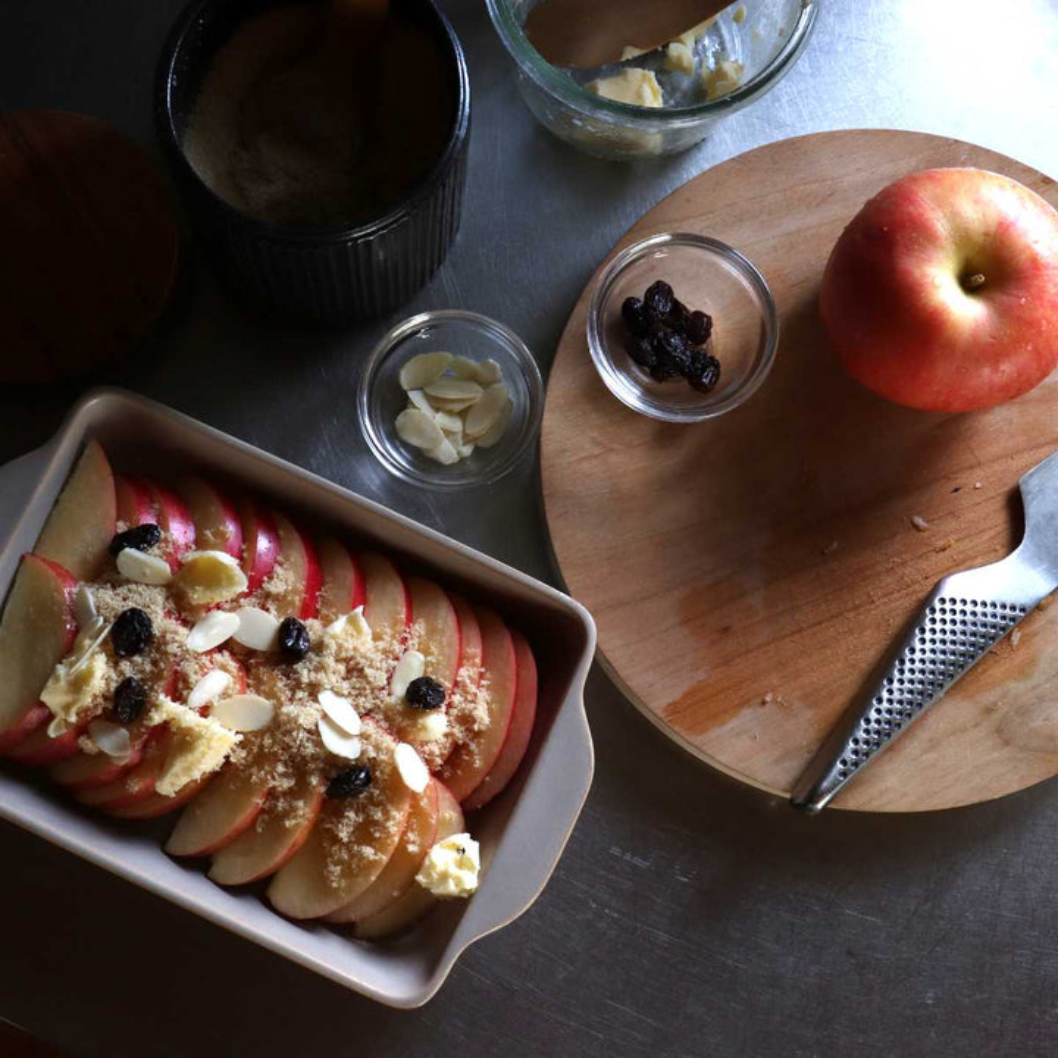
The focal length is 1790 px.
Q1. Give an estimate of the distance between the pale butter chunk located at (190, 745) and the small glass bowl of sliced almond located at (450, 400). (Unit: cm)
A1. around 15.9 cm

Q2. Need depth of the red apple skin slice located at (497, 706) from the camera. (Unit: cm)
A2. around 57.5 cm

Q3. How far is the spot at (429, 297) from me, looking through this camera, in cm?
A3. around 65.1 cm

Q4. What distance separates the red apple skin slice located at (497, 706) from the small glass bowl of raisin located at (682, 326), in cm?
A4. around 15.2 cm

